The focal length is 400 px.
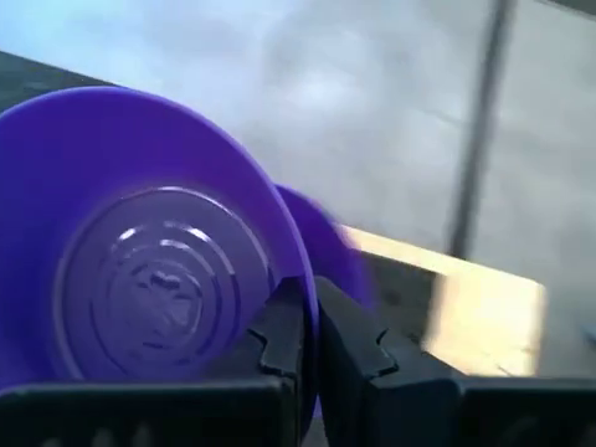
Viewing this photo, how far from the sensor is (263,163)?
4.134ft

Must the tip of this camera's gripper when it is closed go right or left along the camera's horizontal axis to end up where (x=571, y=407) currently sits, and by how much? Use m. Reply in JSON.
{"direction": "right", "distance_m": 0.021}

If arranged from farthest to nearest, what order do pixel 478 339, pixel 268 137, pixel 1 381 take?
pixel 268 137 → pixel 478 339 → pixel 1 381

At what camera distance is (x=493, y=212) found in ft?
4.43

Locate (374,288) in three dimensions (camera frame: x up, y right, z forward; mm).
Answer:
(-59, 68, 371)

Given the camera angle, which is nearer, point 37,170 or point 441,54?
point 37,170

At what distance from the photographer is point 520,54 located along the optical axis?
1485 mm

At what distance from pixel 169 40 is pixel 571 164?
4.639 ft

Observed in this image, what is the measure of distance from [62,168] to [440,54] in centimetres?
153.8

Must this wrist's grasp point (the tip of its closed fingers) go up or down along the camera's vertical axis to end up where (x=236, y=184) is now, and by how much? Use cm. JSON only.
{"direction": "up", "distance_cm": 3.1}

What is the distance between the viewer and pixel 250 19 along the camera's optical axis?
1340 mm

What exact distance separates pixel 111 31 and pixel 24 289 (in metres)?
1.38

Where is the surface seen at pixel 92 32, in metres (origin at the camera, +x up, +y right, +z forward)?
(0.609, -0.658, 1.232)

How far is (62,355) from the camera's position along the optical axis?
0.438 feet

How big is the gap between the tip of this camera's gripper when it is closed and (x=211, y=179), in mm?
48

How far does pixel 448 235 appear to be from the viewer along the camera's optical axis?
4.303 feet

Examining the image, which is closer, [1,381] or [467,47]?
[1,381]

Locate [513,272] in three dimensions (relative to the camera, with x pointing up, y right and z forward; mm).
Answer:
(-156, 679, 1319)

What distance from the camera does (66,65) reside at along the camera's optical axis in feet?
3.92

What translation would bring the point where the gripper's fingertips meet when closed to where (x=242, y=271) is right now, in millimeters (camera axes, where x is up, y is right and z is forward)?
(3, -21, 21)

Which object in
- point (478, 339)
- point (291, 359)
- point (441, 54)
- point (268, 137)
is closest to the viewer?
point (291, 359)

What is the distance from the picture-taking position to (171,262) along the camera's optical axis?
0.13 m

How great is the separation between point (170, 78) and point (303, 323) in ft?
4.38

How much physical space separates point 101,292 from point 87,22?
1.42 metres

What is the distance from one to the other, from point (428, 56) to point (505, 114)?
0.33 meters

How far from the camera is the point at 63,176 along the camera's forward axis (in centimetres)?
12.5
